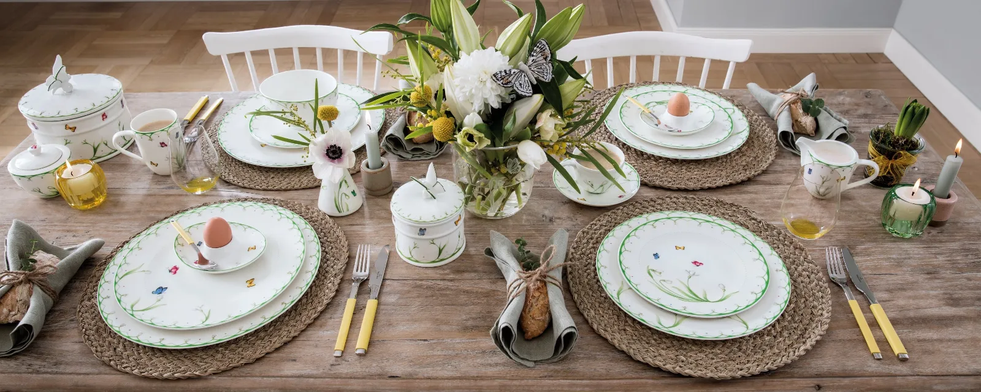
[request] Tell me the distance between the folded grey napkin located at column 514, row 306 and the woven round placemat located at column 233, row 347. Tell me briefly.
[reply] 0.388 metres or so.
[request] Who's closer to the camera, the white ceramic lid located at column 72, row 101 or the folded grey napkin located at column 514, row 306? Tell me briefly.
[reply] Should be the folded grey napkin.
[request] In three-dimensional space, how far apart are the white ceramic lid located at column 72, row 101 and the spot at column 473, row 326? Answer in a sentence.
[reply] They're about 0.825 metres apart.
[request] The spot at column 953, row 244 is further than the woven round placemat located at column 233, row 347 by how much? Tell me briefly.
[reply] Close to 0.171 metres.
